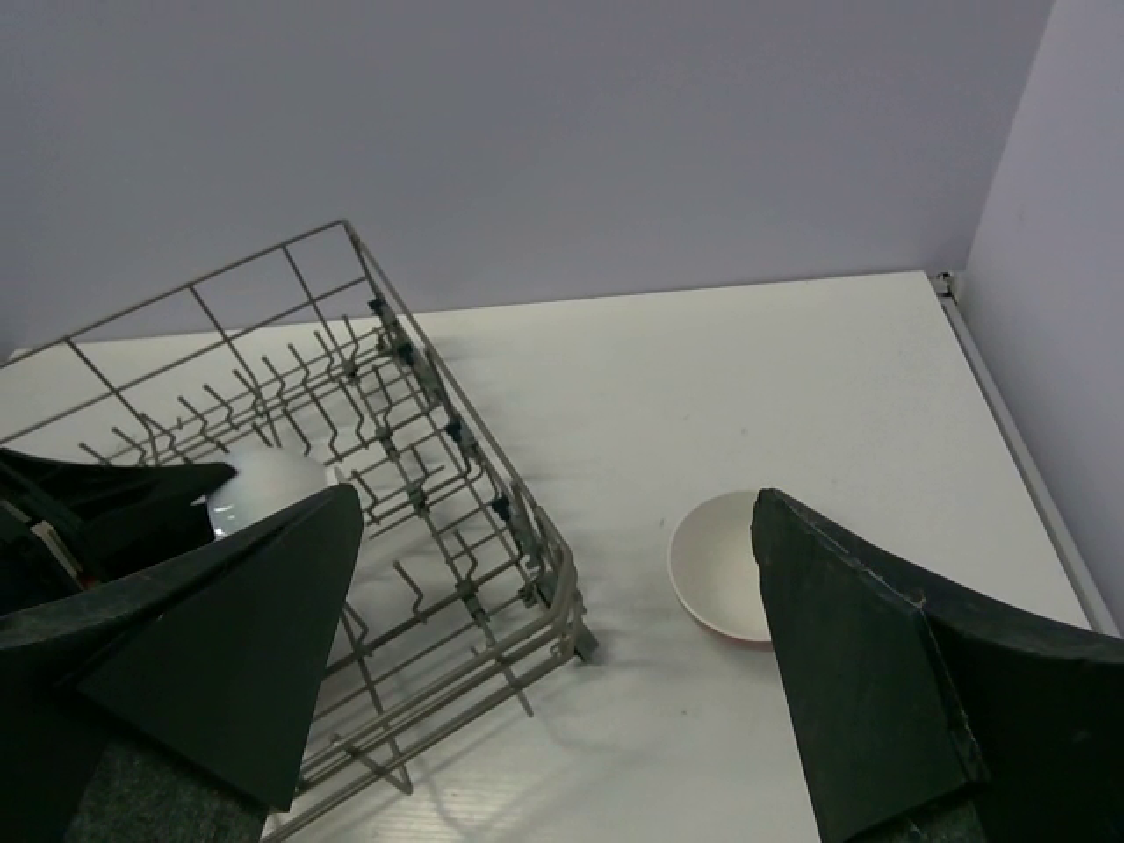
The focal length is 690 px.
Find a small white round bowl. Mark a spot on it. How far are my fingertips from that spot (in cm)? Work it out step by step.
Where the fingertips would meet: pixel (552, 503), depth ≈ 14.9 cm
Small white round bowl: pixel (715, 580), depth ≈ 52.6 cm
Ahead = object depth − fingertip depth = 52.6 − 14.9 = 37.7 cm
Right of the fingertips ≈ 11.1 cm
Down from the fingertips ≈ 10.5 cm
Total distance = √(ahead² + right² + down²) = √(37.7² + 11.1² + 10.5²) = 40.7 cm
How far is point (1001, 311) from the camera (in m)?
0.65
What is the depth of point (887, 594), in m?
0.09
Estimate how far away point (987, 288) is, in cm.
67.2
